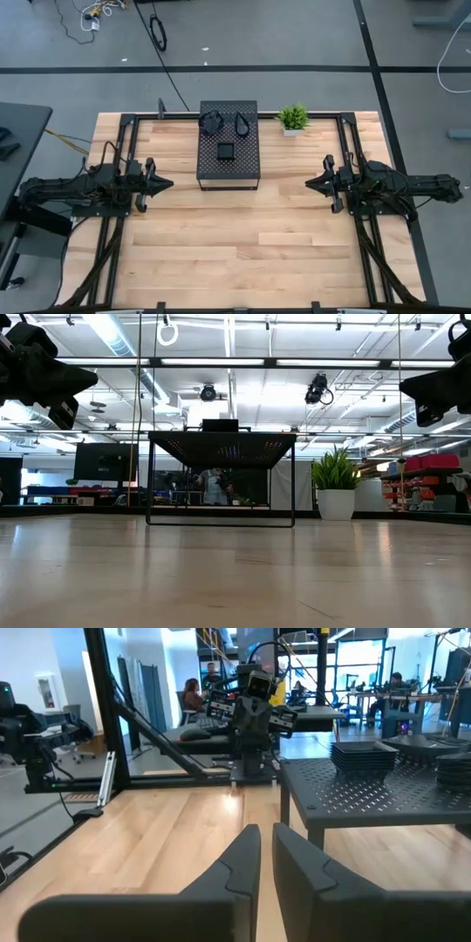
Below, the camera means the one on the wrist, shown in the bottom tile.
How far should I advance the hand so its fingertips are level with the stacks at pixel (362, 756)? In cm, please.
around 22 cm

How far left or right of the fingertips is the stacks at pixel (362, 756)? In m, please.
0.13 m to the right

